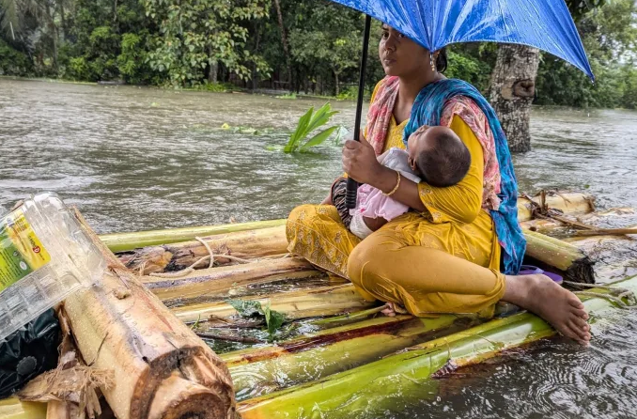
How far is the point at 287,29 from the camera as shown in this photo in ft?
66.1

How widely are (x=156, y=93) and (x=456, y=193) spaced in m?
15.6

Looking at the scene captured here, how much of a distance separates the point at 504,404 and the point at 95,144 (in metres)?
6.09

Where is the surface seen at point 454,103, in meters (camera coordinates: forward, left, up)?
(2.13, -0.52, 0.40)

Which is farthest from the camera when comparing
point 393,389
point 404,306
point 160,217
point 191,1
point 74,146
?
point 191,1

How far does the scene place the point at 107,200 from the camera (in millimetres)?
4377

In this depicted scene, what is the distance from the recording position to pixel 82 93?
14.5 m

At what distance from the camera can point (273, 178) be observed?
564cm

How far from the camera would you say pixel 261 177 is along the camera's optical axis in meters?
5.67

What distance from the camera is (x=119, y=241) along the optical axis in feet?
9.24

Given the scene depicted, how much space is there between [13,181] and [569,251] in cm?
420

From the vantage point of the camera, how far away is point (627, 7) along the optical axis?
26.1 metres

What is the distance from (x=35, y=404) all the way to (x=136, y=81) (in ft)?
67.9

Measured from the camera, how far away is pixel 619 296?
8.50ft

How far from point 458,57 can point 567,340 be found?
20.1m

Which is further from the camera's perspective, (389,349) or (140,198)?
(140,198)

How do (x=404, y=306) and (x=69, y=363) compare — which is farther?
(x=404, y=306)

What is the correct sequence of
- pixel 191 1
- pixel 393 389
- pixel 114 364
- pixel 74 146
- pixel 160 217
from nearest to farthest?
pixel 114 364
pixel 393 389
pixel 160 217
pixel 74 146
pixel 191 1

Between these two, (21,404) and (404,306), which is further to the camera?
(404,306)

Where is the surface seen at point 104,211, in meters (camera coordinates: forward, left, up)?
(4.06, 1.52, -0.02)

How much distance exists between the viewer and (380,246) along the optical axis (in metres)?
2.22

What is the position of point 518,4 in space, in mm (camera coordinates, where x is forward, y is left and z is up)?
(1834, -659, 677)

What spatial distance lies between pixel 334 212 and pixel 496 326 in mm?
946
